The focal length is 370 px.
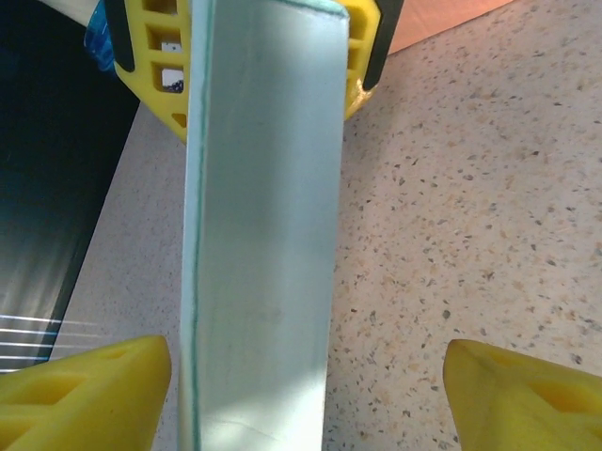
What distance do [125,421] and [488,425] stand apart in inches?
2.88

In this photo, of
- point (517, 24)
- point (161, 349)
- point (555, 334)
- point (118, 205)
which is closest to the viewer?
point (161, 349)

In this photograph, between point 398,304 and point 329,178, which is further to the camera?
point 398,304

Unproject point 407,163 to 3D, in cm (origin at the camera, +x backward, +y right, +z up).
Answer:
(-19.2, 5.6, 3.2)

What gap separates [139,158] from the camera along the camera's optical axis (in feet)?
1.563

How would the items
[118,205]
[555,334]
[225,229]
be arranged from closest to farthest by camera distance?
1. [225,229]
2. [555,334]
3. [118,205]

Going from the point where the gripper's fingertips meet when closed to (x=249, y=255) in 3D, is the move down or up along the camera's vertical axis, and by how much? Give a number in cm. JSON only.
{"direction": "up", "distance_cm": 2.9}

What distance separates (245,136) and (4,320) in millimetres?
605

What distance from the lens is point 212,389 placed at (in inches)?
2.67

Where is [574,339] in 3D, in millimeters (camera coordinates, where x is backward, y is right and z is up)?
(-125, 95, -40)

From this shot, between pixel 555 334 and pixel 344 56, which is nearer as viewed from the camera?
pixel 344 56

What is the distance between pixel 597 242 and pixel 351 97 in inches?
4.02

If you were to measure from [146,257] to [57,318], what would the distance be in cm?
27.8

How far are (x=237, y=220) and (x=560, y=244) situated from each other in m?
0.129

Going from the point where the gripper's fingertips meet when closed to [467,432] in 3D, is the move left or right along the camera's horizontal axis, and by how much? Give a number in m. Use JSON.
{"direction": "right", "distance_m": 0.036}

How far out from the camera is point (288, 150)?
67 millimetres

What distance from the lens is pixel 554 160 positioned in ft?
0.475

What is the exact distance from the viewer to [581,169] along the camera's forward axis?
0.138 metres

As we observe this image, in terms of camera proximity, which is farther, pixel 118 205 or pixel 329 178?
pixel 118 205

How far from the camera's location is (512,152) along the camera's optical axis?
15.7cm

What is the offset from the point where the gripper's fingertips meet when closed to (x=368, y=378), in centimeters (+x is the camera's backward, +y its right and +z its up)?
(-8.1, 3.1, -3.9)

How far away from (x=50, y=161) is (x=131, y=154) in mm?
121

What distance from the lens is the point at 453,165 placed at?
0.571 ft

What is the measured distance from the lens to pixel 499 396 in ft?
0.223

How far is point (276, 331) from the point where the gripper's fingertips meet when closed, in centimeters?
2.6

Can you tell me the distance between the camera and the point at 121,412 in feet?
0.237

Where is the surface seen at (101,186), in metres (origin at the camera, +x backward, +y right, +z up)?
(-0.563, -0.309, 0.060)
